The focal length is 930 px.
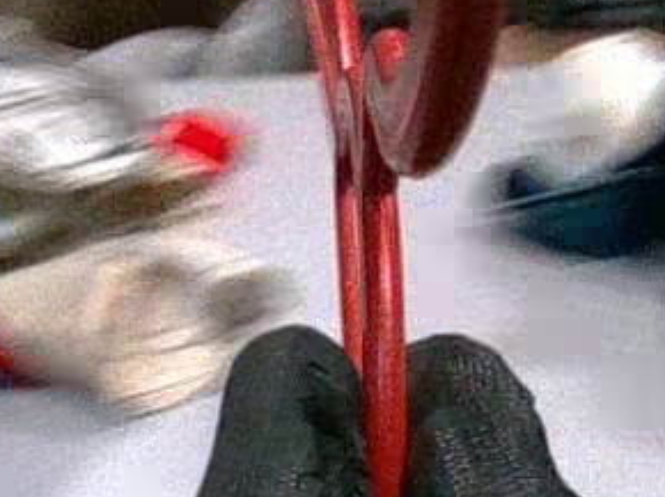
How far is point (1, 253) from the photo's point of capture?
39.3cm

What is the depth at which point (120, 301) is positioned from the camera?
0.383m

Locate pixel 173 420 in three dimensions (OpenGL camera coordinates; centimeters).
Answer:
(-6.4, -6.9, -36.4)

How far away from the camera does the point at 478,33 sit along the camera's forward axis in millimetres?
56

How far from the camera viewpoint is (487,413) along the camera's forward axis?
73mm

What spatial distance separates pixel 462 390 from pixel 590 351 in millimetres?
340

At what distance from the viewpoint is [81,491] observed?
0.324 m

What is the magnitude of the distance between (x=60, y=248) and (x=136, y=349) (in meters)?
0.069

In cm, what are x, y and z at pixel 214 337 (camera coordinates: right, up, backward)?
(-5.2, -4.0, -40.4)

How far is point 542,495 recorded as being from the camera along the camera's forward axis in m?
0.066

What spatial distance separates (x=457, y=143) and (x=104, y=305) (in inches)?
13.02

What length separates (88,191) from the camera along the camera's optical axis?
43.1 centimetres

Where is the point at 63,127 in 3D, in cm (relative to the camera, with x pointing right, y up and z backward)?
(-13.9, 6.2, -47.8)

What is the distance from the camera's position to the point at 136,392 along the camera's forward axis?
36.6 cm

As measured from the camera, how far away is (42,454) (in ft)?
1.132
